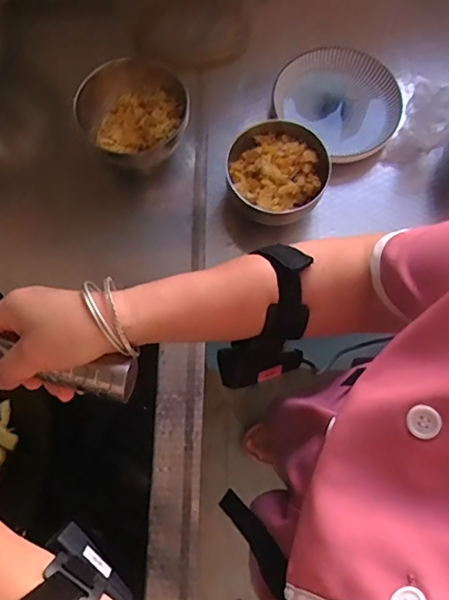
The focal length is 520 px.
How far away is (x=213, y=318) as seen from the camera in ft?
1.252

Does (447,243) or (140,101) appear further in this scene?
(140,101)

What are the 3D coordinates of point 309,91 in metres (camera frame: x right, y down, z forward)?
(0.171, -0.420, 1.047)

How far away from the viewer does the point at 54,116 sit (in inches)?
33.60

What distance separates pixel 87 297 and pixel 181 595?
407 mm

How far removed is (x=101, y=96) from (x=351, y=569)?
0.643m

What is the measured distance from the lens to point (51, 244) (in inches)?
38.32

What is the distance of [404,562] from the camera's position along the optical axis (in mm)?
261

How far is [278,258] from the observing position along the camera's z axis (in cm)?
39.6

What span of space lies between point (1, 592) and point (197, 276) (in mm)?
226

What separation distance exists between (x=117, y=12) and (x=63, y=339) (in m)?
0.572

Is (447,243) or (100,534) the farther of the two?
(100,534)

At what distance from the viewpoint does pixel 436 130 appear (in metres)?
0.672

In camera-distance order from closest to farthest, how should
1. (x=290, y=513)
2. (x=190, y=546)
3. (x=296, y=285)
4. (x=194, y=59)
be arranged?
(x=296, y=285)
(x=290, y=513)
(x=190, y=546)
(x=194, y=59)

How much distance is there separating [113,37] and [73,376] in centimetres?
60.3

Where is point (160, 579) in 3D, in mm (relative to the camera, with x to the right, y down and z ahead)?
(-72, 314, 583)

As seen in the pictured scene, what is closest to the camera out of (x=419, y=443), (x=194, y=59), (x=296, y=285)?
(x=419, y=443)

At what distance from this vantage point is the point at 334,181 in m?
0.719

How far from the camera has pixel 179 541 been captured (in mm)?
597

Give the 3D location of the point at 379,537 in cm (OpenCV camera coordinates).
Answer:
(8.2, 12.5, 27.5)

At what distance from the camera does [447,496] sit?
27.3cm

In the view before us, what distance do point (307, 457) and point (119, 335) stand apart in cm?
26.7

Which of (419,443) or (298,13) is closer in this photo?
(419,443)
